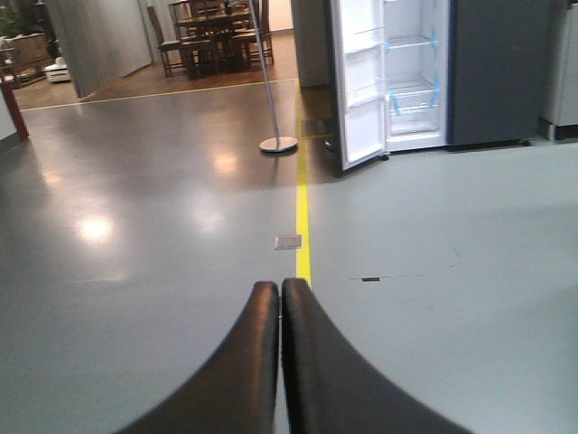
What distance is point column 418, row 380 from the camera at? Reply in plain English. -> From the look of it, point column 418, row 380 is 4 feet from the camera.
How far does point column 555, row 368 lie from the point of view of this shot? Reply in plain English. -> In this image, the depth of point column 555, row 368 is roughly 4 feet.
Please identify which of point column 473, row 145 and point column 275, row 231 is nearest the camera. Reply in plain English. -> The nearer to the camera, of point column 473, row 145 and point column 275, row 231, is point column 275, row 231.
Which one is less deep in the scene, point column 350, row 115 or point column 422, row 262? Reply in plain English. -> Of point column 350, row 115 and point column 422, row 262, the lower depth value goes to point column 422, row 262.
